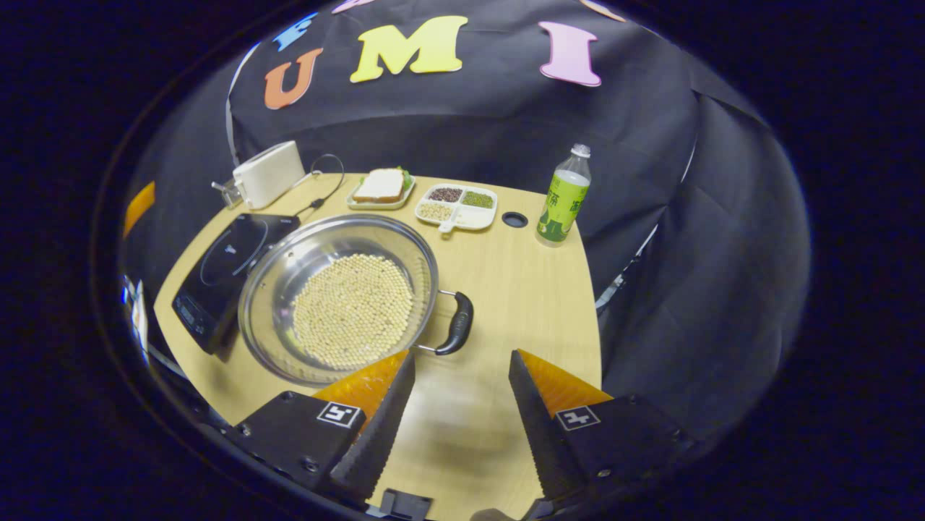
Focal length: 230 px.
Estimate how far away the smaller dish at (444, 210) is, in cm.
48.8
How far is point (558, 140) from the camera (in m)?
0.533
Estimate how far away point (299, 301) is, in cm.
28.0
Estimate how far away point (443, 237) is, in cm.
42.4
